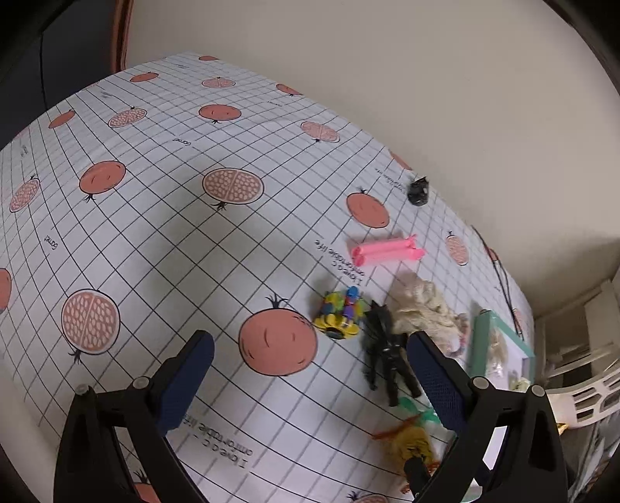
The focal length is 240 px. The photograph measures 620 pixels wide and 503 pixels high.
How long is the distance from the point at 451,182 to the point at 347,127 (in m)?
0.259

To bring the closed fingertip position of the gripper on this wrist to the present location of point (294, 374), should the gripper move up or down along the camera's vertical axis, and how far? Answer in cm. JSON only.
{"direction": "down", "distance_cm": 5.9}

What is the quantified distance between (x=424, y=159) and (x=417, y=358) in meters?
0.484

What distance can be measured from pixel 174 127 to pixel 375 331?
382 millimetres

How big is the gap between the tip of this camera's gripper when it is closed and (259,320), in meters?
0.086

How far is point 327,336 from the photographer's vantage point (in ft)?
0.717

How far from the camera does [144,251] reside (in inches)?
7.41

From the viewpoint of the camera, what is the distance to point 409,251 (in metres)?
0.282

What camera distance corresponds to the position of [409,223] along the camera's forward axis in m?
0.345

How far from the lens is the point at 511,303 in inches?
15.19

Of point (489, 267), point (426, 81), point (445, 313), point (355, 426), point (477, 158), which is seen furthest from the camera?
point (489, 267)

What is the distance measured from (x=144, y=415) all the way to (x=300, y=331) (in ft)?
0.561

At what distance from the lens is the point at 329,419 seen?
182 millimetres

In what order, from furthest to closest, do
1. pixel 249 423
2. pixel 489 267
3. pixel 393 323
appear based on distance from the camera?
pixel 489 267
pixel 393 323
pixel 249 423

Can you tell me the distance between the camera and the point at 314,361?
0.204 meters

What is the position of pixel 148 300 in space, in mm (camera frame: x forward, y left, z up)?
(173, 139, -30)

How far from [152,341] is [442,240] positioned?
1.405 ft

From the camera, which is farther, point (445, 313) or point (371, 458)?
point (445, 313)

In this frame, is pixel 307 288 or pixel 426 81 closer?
pixel 307 288

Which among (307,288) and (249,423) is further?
(307,288)

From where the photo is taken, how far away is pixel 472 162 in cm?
38.0

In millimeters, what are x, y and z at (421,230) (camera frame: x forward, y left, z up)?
(349, -179, 57)

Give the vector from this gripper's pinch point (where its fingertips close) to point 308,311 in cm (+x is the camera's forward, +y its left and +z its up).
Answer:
(9.3, 0.0, -0.8)

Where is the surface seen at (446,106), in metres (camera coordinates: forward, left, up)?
(0.334, -0.274, 0.317)

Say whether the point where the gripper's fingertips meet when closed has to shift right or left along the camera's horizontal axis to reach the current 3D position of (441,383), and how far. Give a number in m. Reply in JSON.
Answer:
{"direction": "right", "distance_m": 0.050}

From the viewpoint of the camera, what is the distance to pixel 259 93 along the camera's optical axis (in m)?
0.384

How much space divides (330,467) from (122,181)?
37.7cm
